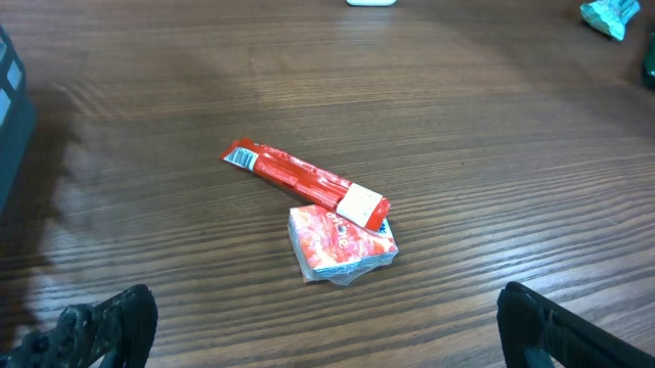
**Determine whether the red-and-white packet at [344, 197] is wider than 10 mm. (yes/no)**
Yes

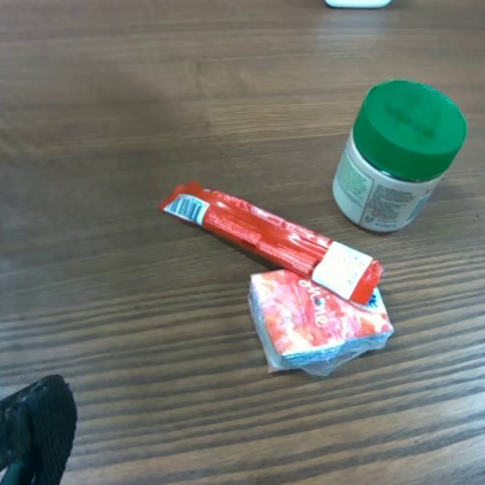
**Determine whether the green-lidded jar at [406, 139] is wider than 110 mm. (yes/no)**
No

